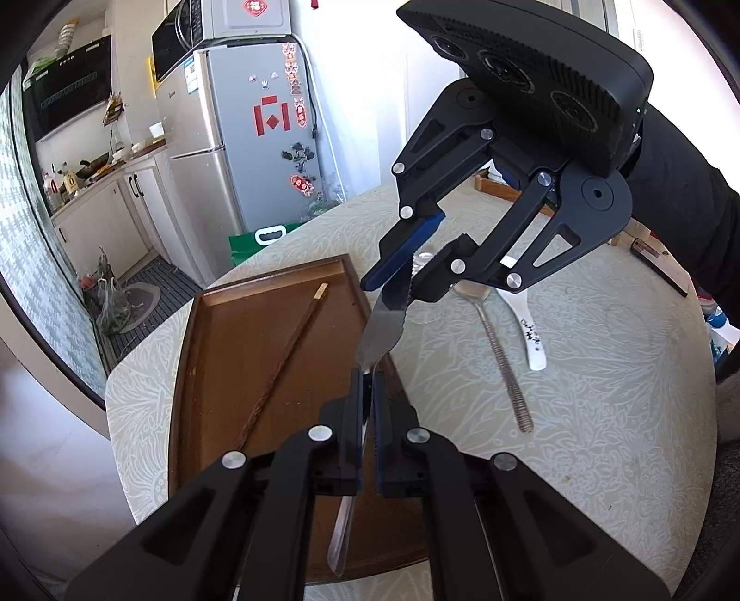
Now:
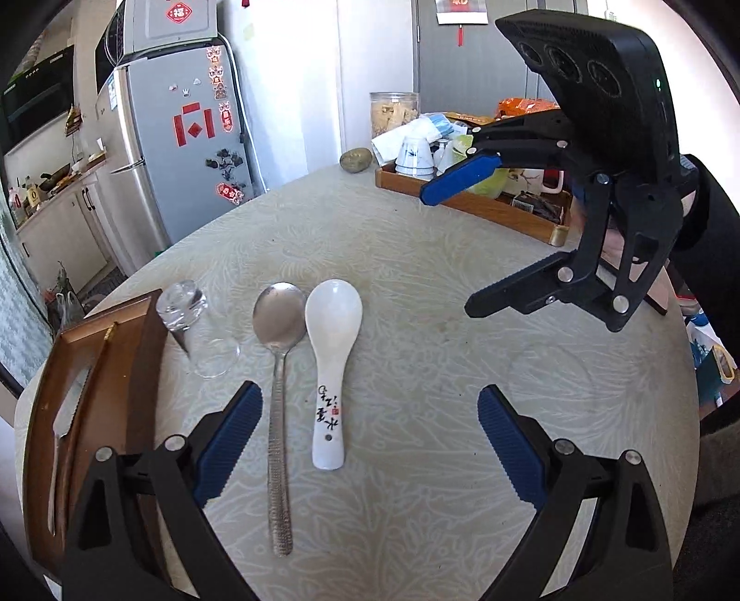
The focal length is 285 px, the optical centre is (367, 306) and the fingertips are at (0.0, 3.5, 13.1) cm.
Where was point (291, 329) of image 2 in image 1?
[482, 287]
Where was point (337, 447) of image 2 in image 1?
[542, 355]
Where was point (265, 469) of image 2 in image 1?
[500, 377]
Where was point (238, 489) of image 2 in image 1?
[485, 395]
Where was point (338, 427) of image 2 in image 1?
[540, 342]
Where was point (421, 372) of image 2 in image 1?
[564, 316]
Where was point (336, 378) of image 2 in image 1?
[528, 315]
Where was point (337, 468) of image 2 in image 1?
[543, 369]
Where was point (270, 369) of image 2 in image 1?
[476, 314]
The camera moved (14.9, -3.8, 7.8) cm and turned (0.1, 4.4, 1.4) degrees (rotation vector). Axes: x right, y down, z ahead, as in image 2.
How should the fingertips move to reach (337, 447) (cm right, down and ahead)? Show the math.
Same point in image 1: (542, 355)
Lens distortion: too large to triangulate
Estimated depth ≈ 13.8 cm
Right of the camera ≈ -1.6 cm
Down from the camera ≈ 7.5 cm
Offset = (right, down, depth) - fingertips = (-1.6, 7.5, 13.8) - (0.0, 3.5, 13.1) = (-1.6, 4.0, 0.7) cm
If I closed now, would that point be between the fingertips? no
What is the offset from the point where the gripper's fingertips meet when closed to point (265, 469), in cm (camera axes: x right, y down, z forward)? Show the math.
Same point in image 1: (500, 377)
Lens distortion: too large to triangulate
Estimated depth ≈ 13.4 cm
Right of the camera ≈ -5.8 cm
Down from the camera ≈ 9.2 cm
Offset = (right, down, depth) - fingertips = (-5.8, 9.2, 13.4) - (0.0, 3.5, 13.1) = (-5.8, 5.7, 0.3) cm
If I closed now, would that point be between the fingertips? no
